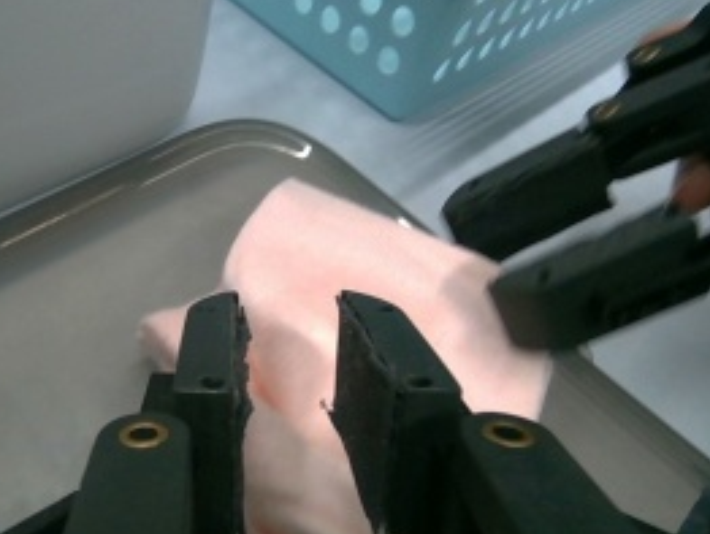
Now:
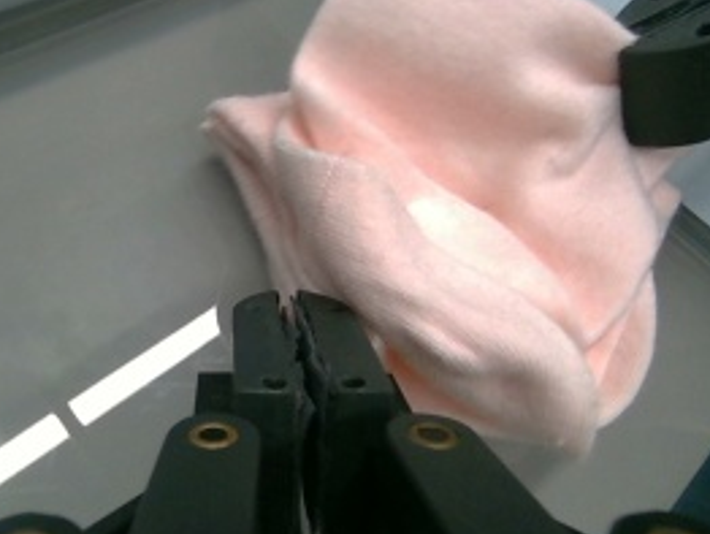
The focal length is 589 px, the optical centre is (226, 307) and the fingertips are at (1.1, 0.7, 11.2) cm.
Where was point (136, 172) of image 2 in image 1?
[77, 373]
